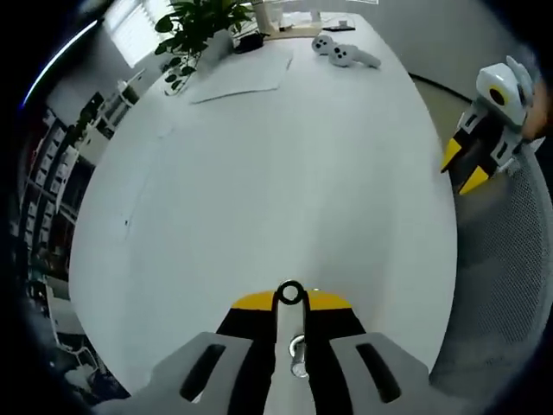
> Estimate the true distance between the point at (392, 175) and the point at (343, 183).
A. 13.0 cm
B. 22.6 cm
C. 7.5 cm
C. 7.5 cm
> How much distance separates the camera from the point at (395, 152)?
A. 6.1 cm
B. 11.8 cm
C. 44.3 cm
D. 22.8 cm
D. 22.8 cm
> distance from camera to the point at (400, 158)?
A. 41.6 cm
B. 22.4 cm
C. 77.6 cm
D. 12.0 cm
B. 22.4 cm
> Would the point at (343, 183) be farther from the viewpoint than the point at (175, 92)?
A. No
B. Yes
A. No
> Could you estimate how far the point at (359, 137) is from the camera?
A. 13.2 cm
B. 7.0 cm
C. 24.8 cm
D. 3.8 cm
C. 24.8 cm
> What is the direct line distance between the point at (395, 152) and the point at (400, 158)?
1.2 cm.
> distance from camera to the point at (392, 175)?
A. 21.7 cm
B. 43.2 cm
A. 21.7 cm
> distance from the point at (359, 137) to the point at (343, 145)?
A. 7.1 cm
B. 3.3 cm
B. 3.3 cm
